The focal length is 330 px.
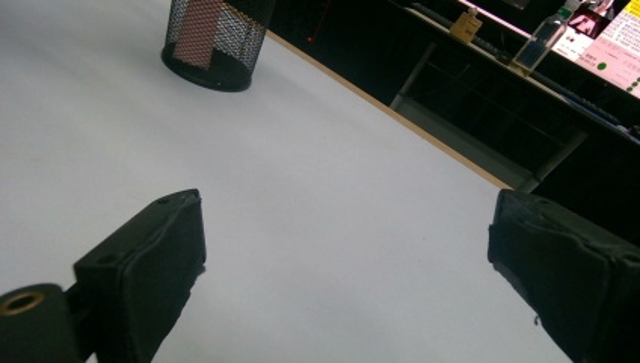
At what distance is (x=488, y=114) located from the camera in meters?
1.55

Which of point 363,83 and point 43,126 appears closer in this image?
point 43,126

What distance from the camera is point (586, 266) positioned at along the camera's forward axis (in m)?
0.06

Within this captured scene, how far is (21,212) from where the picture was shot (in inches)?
5.45

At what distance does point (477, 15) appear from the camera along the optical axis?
1.38m

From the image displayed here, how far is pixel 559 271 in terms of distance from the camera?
67mm

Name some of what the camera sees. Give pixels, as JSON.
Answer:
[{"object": "mesh cup", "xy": [215, 41]}]

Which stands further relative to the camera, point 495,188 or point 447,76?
point 447,76

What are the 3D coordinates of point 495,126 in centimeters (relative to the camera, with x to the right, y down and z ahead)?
(84.2, -26.2, 155.8)

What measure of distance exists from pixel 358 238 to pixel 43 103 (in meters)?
0.21

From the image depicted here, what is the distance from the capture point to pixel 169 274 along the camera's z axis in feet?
0.23

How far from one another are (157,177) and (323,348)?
127 millimetres

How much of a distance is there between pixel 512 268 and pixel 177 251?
81mm

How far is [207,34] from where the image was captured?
261mm

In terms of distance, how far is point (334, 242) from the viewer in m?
0.21

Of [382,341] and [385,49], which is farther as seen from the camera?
[385,49]

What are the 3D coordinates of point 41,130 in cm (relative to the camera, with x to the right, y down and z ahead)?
(-15.0, -2.7, 17.5)

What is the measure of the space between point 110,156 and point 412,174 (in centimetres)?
25.8
